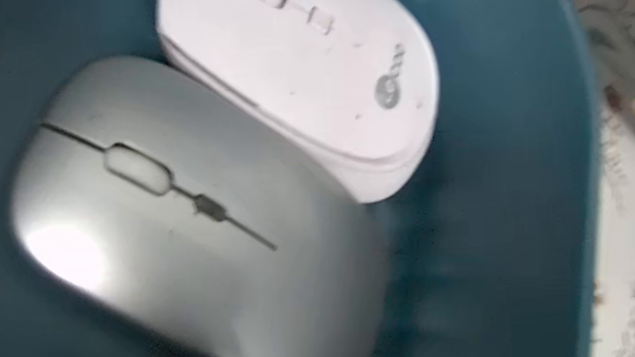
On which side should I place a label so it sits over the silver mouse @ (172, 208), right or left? Left.
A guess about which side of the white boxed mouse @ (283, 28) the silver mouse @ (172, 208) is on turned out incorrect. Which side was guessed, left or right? Right.
